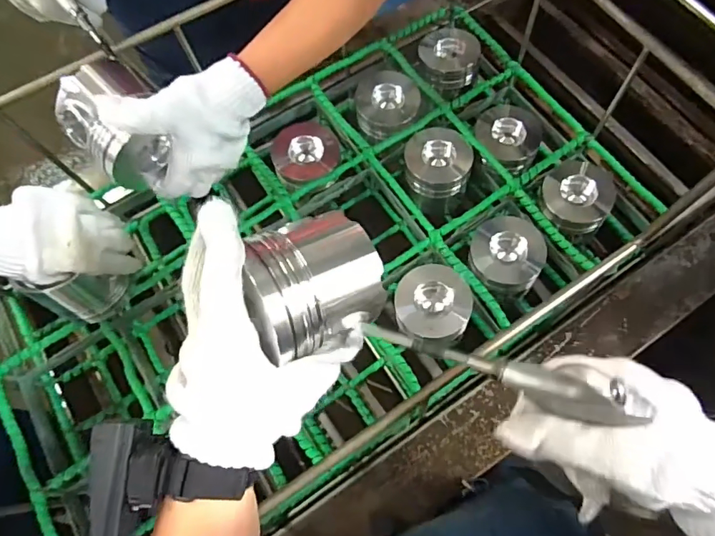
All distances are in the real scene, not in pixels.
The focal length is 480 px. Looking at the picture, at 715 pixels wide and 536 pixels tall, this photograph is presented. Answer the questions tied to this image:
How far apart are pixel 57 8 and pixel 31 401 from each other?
45.7 cm

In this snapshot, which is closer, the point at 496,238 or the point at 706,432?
the point at 706,432

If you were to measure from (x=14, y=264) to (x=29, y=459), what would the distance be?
0.23m

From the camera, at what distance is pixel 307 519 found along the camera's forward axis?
21.46 inches

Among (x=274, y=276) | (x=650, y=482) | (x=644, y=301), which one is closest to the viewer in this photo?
(x=650, y=482)

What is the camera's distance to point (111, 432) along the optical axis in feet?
1.04

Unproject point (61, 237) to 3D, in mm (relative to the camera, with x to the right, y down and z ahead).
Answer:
(-288, -30, 498)

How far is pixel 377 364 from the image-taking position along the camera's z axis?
2.090ft

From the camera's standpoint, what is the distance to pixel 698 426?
0.26 m

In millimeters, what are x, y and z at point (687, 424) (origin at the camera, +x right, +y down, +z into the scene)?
(190, 90, 257)

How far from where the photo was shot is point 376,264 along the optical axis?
337mm

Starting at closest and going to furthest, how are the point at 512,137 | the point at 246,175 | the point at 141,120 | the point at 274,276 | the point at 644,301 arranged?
the point at 274,276 < the point at 141,120 < the point at 644,301 < the point at 512,137 < the point at 246,175

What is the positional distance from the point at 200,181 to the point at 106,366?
33.1 cm

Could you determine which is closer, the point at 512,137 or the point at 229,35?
the point at 229,35

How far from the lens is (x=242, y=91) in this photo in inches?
18.91

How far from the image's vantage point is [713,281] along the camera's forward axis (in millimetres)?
588

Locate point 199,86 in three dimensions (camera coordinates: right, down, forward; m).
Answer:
(-0.147, -0.171, 0.464)

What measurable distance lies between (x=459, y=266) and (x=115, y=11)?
0.49 metres

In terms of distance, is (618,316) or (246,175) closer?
(618,316)

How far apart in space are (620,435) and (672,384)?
5.8 centimetres

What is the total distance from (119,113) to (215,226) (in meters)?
0.23

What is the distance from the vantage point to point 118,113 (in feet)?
1.47

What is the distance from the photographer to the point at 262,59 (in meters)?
0.47
